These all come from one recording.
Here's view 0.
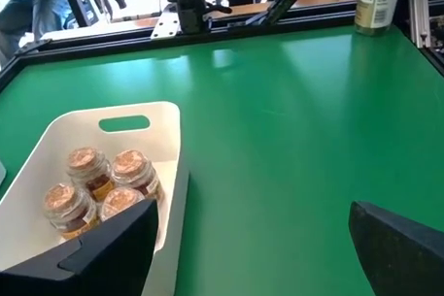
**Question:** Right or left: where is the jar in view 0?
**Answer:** left

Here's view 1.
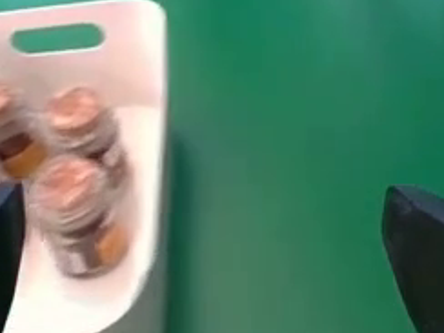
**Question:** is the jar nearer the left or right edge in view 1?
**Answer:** left

